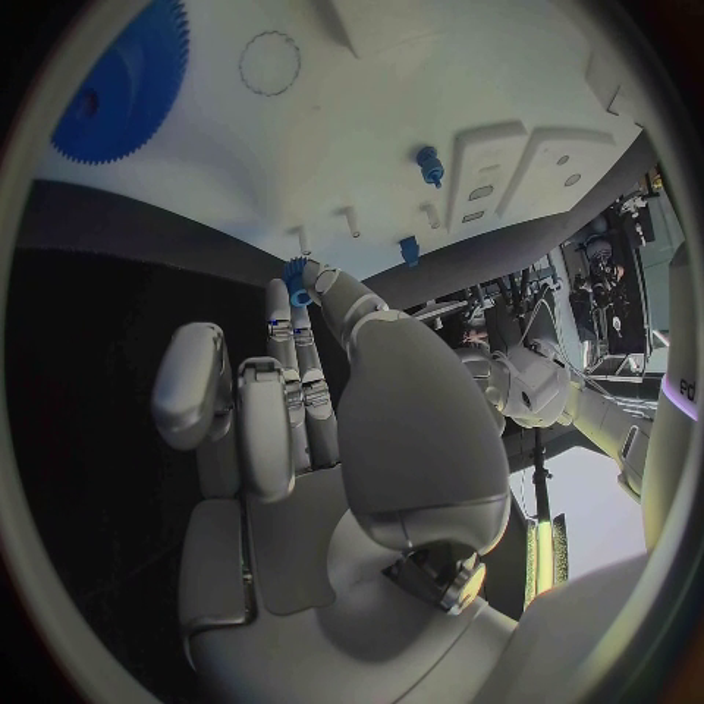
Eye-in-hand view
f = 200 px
Distance of the point at (209, 225) from the lens?
Around 11 cm
What is the depth value of the point at (483, 236)?
Around 23 cm
Estimate, in the real 3D scene, the distance from the point at (515, 289) to the point at (327, 242).
Around 82 cm
Which is farther away in this picture, the point at (458, 250) or the point at (257, 160)?
The point at (458, 250)
